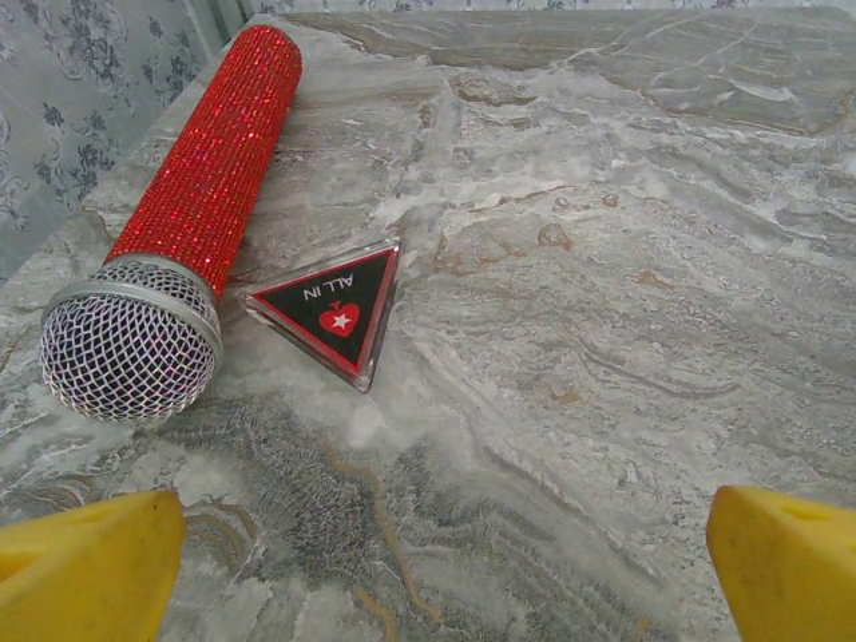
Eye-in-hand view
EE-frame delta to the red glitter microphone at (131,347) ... Left: 90 mm, up: 0 mm, forward: 63 mm
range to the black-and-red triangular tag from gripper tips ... 117 mm
